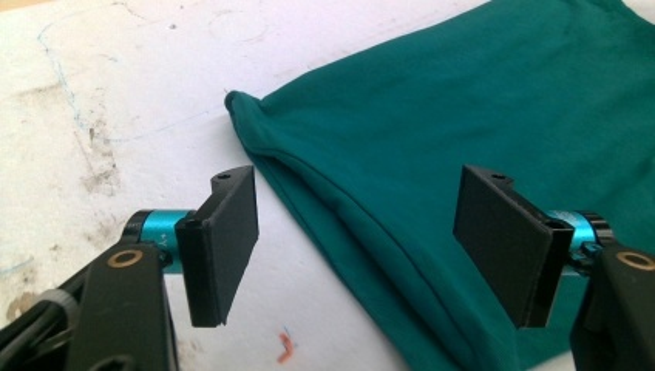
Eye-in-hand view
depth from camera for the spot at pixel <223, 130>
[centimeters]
21.4 centimeters
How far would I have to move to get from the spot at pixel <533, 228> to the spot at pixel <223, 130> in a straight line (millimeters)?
184 millimeters
